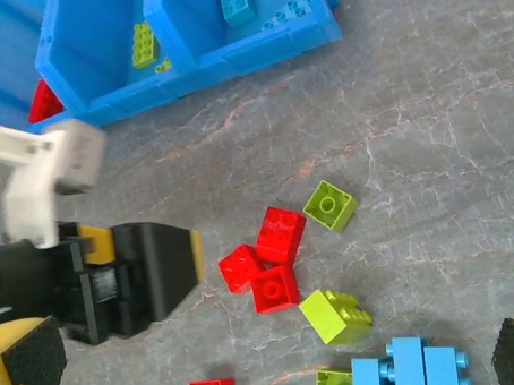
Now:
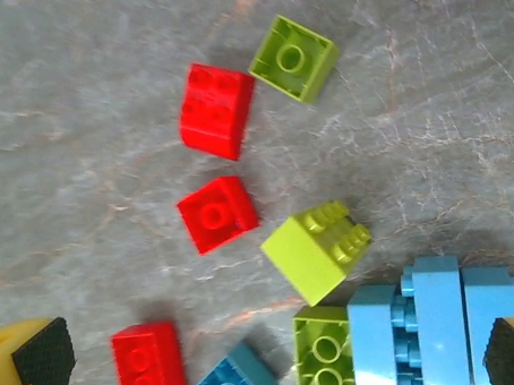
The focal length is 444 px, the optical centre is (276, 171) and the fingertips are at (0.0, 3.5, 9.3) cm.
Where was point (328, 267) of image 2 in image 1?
[337, 320]
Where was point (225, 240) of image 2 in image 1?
[277, 306]
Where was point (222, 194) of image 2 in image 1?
[279, 276]
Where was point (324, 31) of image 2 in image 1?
[349, 191]
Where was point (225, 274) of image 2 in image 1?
[274, 345]
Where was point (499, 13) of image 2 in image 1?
[451, 187]
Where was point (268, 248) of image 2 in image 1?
[302, 307]
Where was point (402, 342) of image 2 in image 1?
out of view
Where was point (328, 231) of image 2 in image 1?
[339, 303]
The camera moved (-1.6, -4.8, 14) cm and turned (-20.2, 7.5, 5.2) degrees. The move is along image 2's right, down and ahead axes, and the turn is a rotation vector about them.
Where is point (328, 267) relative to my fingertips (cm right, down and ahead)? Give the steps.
Same point in image 1: (337, 320)
Lens distortion: small
With the camera's turn undone = (337, 320) rotated by (20.2, -7.5, -5.2) degrees = (282, 154)
Disparity in y = 154 - 267 = -113 px
Pixels from centre = 154 - 171 = -17 px
Depth = (focal length * move down - pixels from centre * move ahead) / disparity = (444 * (-4.8) - (-17) * 14) / (-113) = (-2131.2 - (-238)) / (-113) = -1893.2 / (-113) = 16.8 cm
Right of the camera = (x - centre x) * depth / focal length = (328 - 276) * 16.8 / 444 = 2.0 cm
Down from the camera = (y - centre y) * depth / focal length = (267 - 171) * 16.8 / 444 = 3.6 cm
From the fingertips = (right, down, depth) - fingertips = (2.0, 3.6, 16.8) - (0.0, 3.5, 9.3) = (2.0, 0.1, 7.5) cm
Between the fingers? no
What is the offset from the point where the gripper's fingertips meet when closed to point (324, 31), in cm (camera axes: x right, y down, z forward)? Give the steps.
Same point in image 1: (349, 191)
Lens distortion: small
With the camera's turn undone = (349, 191) rotated by (20.2, -7.5, -5.2) degrees = (286, 26)
Disparity in x = 286 - 324 = -38 px
Pixels from centre = 286 - 276 = 10 px
Depth = (focal length * move right - pixels from centre * move ahead) / disparity = (444 * (-1.6) - 10 * 14) / (-38) = (-710.4 - 140) / (-38) = -850.4 / (-38) = 22.4 cm
Right of the camera = (x - centre x) * depth / focal length = (324 - 276) * 22.4 / 444 = 2.4 cm
Down from the camera = (y - centre y) * depth / focal length = (31 - 171) * 22.4 / 444 = -7.1 cm
From the fingertips = (right, down, depth) - fingertips = (2.4, -7.1, 22.4) - (0.0, 3.5, 9.3) = (2.4, -10.6, 13.1) cm
Between the fingers? no
